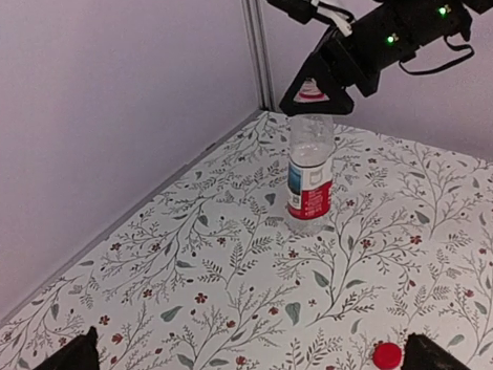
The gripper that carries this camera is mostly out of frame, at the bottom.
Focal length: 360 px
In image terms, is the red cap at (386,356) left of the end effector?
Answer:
Nope
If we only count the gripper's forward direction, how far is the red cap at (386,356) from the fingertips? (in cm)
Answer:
Approximately 16.3 cm.
